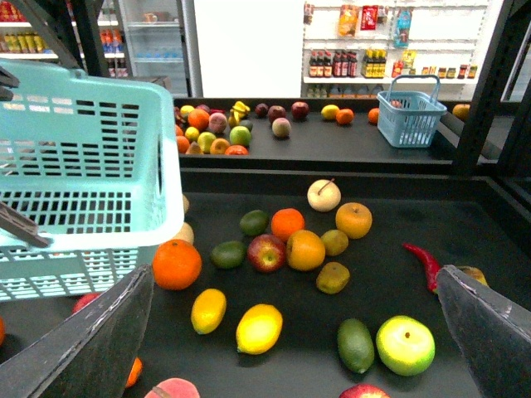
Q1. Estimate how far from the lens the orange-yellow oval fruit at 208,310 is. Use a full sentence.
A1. The distance between the lens and the orange-yellow oval fruit at 208,310 is 568 mm.

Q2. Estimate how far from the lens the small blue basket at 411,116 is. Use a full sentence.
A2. The distance between the lens and the small blue basket at 411,116 is 1270 mm.

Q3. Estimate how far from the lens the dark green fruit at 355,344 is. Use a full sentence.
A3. The distance between the lens and the dark green fruit at 355,344 is 510 mm.

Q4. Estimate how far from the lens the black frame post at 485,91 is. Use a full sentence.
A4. The distance between the lens and the black frame post at 485,91 is 863 mm.

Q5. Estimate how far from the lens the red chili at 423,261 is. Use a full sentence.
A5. The distance between the lens and the red chili at 423,261 is 713 mm.

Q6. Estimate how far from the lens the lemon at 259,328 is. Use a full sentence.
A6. The distance between the lens and the lemon at 259,328 is 526 mm.

